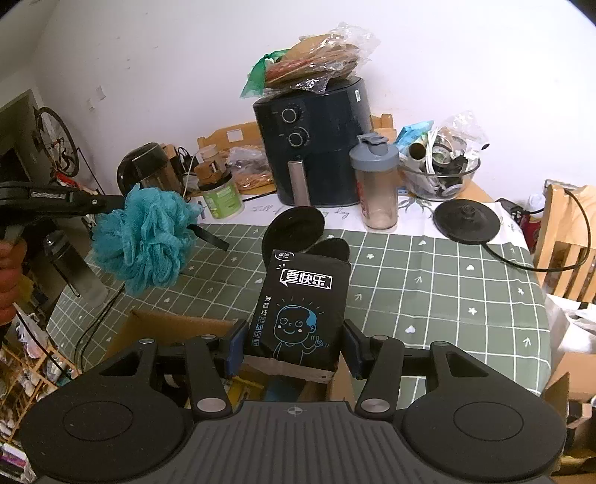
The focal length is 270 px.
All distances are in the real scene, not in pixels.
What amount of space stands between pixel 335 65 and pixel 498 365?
0.549m

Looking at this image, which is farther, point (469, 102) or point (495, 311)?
point (469, 102)

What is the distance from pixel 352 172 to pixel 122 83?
4.592ft

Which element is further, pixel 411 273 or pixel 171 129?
pixel 171 129

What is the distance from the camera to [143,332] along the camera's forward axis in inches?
12.38

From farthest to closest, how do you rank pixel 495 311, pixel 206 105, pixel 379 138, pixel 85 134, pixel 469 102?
1. pixel 85 134
2. pixel 206 105
3. pixel 469 102
4. pixel 379 138
5. pixel 495 311

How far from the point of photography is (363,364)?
0.093 m

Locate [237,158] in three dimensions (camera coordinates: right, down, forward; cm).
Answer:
(-18.4, -33.1, 86.4)

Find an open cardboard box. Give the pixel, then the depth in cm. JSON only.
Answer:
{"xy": [174, 327], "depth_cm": 29.0}

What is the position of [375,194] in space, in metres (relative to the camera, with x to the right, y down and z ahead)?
(0.148, -0.116, 0.484)

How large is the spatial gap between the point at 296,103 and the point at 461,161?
36.0cm

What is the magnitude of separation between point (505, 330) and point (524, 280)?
4.64 inches

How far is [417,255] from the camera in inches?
18.73

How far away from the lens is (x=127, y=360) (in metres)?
0.073

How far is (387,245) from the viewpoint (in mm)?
519

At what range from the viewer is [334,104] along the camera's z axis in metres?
0.488

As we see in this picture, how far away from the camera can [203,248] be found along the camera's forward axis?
2.195ft

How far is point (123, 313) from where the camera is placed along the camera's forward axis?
563mm
